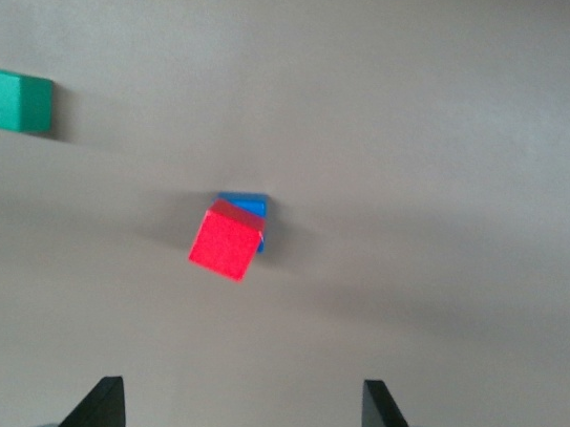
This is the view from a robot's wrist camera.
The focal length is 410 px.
From the image, the width of the red block @ column 228, row 237 is estimated at 1.9 inches.
The depth of the red block @ column 228, row 237 is 13.2 inches.
